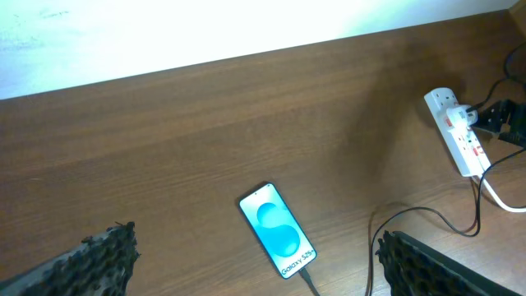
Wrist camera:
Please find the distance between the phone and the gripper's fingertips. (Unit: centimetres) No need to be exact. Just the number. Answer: 40
